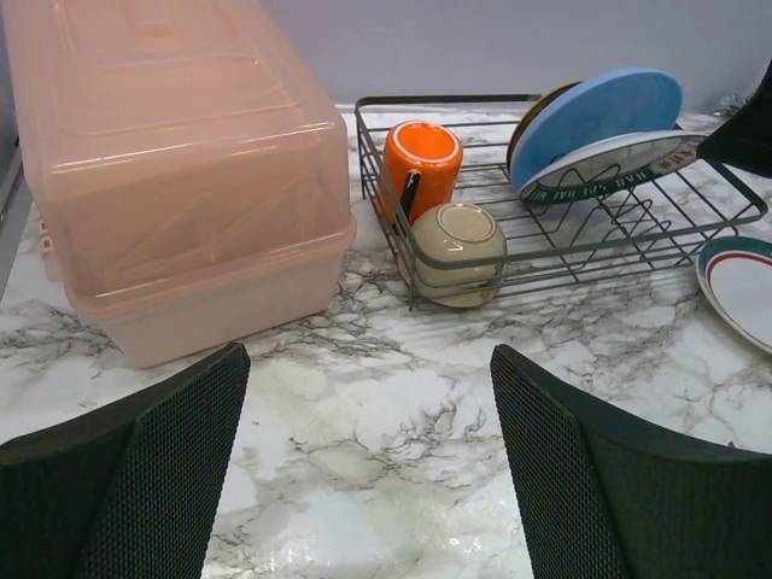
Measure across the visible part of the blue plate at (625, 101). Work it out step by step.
Real span ≈ 18.0 cm
Opposite edges: (514, 151), (678, 84)
Span in the image = √((678 - 514)² + (151 - 84)²) = 177 px
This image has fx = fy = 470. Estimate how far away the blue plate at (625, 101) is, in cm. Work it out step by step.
Distance from the camera = focal length × real span / span in the image = 470 × 18.0 / 177 = 47.8 cm
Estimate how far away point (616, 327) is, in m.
0.514
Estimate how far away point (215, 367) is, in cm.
12.4
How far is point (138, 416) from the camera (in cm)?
8.9
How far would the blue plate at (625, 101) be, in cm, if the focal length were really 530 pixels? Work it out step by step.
Distance from the camera = focal length × real span / span in the image = 530 × 18.0 / 177 = 53.9 cm
